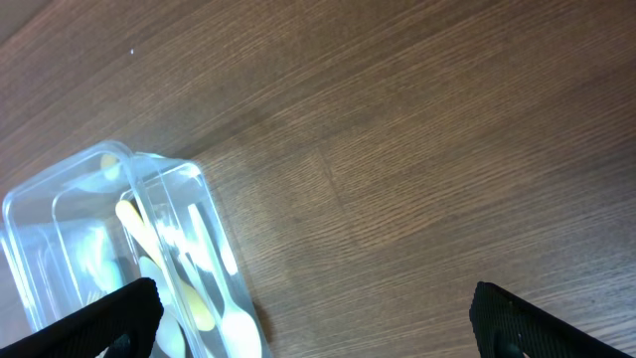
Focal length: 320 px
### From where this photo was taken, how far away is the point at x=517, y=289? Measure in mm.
251 mm

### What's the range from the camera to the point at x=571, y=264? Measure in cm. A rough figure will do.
24 cm

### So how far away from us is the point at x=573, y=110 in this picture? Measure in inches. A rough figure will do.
9 in

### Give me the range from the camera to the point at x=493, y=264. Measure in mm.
255 mm

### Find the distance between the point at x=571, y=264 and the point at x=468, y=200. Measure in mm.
87 mm

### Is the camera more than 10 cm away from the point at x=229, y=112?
Yes

